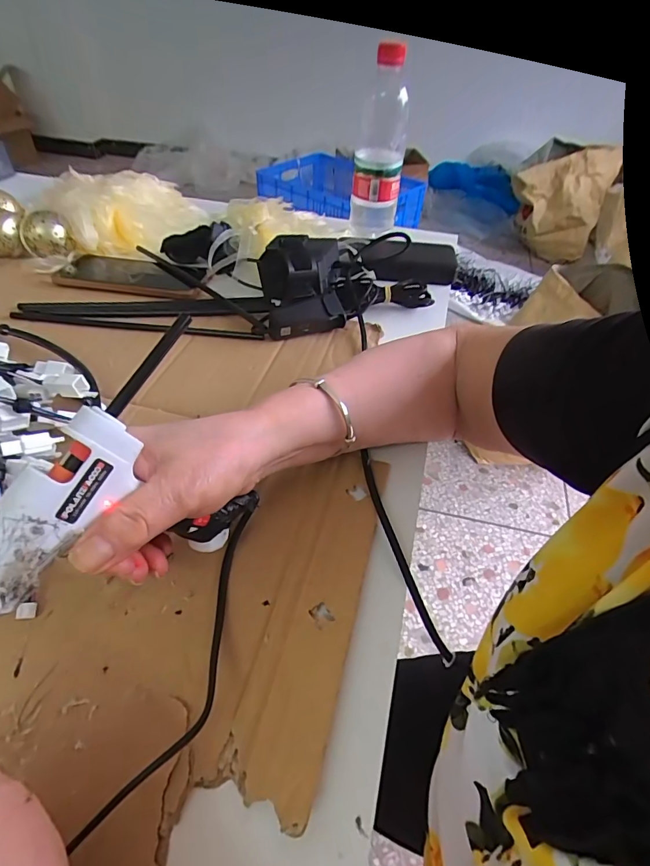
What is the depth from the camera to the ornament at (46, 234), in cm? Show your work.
Edge pixels: (19, 234), (70, 234)
Actual size across the line of sight ≈ 6.4 cm
Size in pixels = 70 − 19 = 51 px
Focal length ≈ 440 px
Depth = focal length × actual size ÷ size in pixels = 440 × 6.4 ÷ 51 = 55.2 cm
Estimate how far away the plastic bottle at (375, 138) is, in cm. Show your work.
Edge pixels: (395, 40), (368, 237)
Actual size across the line of sight ≈ 25.3 cm
Size in pixels = √((395 − 368)² + (237 − 40)²) = 199 px
Depth = focal length × actual size ÷ size in pixels = 440 × 25.3 ÷ 199 = 55.9 cm
